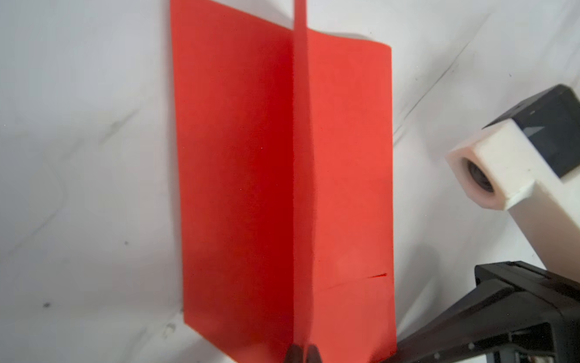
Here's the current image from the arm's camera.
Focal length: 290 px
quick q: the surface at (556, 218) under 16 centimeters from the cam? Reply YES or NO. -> YES.
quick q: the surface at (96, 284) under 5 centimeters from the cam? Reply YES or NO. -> NO.
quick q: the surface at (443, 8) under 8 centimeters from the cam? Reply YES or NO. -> NO.
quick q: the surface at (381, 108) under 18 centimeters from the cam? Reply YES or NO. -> YES.
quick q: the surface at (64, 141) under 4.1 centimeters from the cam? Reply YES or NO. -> NO.
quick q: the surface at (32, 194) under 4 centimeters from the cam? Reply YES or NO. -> NO.
